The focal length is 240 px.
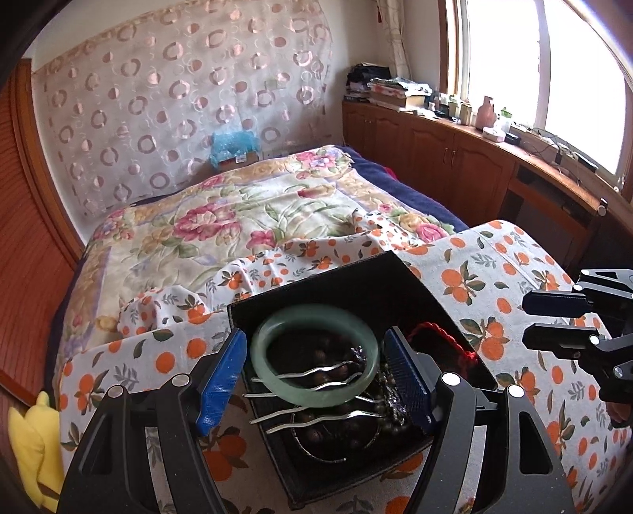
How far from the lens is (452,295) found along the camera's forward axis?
8.51 inches

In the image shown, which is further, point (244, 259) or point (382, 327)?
point (244, 259)

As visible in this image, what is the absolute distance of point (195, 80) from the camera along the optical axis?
1.17 meters

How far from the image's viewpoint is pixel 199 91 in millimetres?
1243

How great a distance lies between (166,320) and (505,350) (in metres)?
0.57

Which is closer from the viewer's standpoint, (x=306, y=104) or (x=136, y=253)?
(x=136, y=253)

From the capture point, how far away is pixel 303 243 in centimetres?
66.6

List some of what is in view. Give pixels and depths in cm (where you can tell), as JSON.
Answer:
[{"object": "open black box", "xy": [356, 291], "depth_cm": 18.1}, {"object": "yellow plush", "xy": [32, 447]}, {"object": "pale green jade bangle", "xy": [259, 352]}, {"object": "red cord bracelet", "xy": [439, 336]}]

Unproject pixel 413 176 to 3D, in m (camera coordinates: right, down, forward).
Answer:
(0.661, -0.627, 1.478)

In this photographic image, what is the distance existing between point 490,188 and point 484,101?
1.950 feet

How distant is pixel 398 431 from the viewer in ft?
0.42

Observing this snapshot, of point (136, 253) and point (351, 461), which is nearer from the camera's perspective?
point (351, 461)

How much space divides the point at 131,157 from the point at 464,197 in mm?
2250

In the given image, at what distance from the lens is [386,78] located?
144.7 cm

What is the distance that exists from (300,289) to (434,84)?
201.3cm

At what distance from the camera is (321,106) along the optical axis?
1.70 m

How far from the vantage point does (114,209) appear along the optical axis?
1.40 metres

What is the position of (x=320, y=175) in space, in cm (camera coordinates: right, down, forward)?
(1.9, -43.4, 107.4)
